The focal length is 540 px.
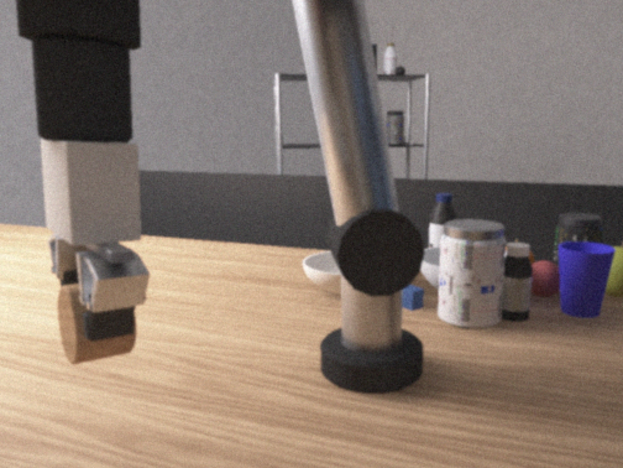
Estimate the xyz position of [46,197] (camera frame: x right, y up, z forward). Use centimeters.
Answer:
(-16.6, 2.3, 34.7)

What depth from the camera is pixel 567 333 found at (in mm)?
679

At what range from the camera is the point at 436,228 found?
3.270ft

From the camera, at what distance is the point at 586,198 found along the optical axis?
123.5 centimetres

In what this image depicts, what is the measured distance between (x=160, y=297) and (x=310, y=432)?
1.507 feet

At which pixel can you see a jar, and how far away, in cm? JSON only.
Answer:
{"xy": [471, 274], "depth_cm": 68.0}

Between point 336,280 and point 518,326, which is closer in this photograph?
point 518,326

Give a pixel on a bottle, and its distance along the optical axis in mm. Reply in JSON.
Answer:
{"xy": [517, 282], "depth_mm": 712}

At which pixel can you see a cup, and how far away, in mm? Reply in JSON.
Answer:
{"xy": [584, 277], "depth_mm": 715}

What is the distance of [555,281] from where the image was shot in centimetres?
79.2

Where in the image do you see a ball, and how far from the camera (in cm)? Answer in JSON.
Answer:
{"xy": [545, 279], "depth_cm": 79.3}

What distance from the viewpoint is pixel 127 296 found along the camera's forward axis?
30.3cm

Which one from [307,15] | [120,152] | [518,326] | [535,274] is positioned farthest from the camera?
[535,274]

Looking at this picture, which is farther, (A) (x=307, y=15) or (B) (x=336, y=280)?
(B) (x=336, y=280)

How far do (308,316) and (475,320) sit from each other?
230 millimetres

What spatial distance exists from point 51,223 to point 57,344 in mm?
406

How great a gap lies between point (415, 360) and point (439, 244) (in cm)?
48.2

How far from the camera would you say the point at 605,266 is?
0.708 m

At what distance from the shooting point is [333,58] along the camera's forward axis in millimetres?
492

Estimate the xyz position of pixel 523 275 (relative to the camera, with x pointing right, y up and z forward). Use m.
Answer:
(0.286, -0.056, 0.710)

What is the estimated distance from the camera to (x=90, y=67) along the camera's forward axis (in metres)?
0.302
